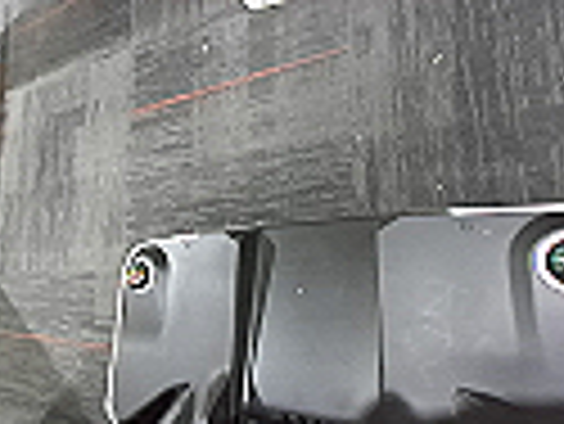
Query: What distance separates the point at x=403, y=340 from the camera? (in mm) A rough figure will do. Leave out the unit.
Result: 448
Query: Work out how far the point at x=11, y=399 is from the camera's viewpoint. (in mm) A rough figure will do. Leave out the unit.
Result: 1166
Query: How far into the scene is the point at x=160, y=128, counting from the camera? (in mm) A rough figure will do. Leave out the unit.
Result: 1005
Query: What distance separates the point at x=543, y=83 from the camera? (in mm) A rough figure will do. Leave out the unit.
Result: 637
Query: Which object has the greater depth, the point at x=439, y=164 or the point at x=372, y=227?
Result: point at x=439, y=164
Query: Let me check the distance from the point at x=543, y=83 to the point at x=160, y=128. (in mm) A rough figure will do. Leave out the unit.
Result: 808
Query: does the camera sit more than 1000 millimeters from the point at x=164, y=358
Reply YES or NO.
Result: NO.
